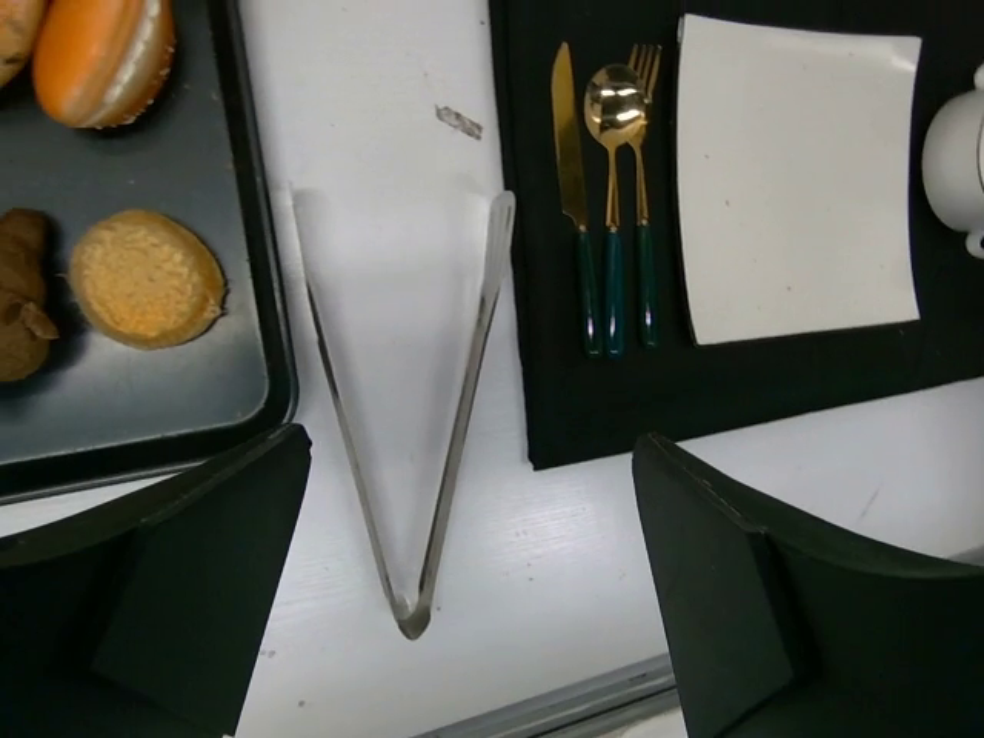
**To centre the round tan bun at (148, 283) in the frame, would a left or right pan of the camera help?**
left

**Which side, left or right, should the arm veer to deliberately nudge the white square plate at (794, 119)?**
right

